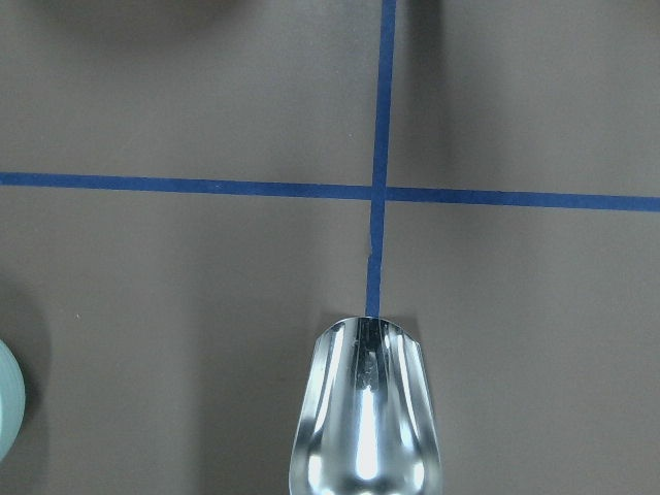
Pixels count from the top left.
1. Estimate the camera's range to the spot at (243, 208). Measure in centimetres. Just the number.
35
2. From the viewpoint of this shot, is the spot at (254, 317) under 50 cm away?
Yes
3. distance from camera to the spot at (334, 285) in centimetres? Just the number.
35
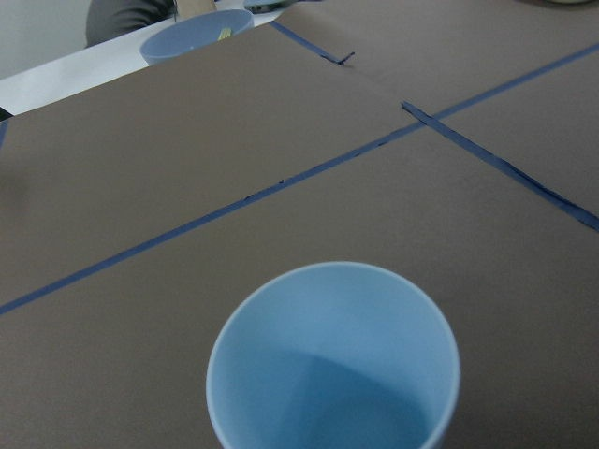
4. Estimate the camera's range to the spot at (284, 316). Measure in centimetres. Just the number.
16
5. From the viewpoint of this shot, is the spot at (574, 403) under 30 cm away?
Yes
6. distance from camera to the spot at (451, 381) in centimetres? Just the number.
13
